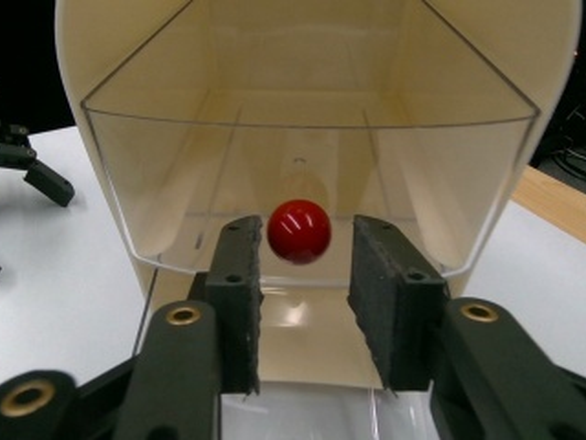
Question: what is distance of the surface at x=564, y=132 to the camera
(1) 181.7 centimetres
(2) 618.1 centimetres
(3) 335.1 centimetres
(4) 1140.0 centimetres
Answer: (1)

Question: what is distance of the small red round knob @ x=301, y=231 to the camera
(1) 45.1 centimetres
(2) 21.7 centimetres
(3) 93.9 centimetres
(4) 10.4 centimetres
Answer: (4)

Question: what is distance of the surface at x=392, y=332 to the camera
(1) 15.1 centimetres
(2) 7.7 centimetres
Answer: (2)

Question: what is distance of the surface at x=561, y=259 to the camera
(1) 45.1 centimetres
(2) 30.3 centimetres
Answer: (2)

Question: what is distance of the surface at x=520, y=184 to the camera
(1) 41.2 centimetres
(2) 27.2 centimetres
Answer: (1)

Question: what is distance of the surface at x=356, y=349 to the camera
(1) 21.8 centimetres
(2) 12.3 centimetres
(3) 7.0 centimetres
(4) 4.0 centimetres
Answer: (1)

